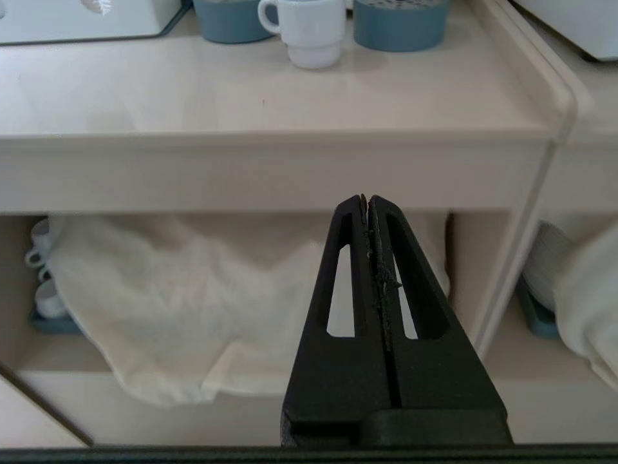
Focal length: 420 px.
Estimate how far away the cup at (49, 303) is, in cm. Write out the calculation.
Actual size: about 6.9 cm
Opposite edges: (40, 285), (56, 317)
Size in pixels = sqrt((56 - 40)^2 + (317 - 285)^2) = 36 px
Distance = focal length * actual size / size in pixels = 420 * 6.9 / 36 = 80.5 cm
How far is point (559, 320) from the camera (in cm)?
70.9
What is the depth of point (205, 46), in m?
0.55
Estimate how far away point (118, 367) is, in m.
0.74
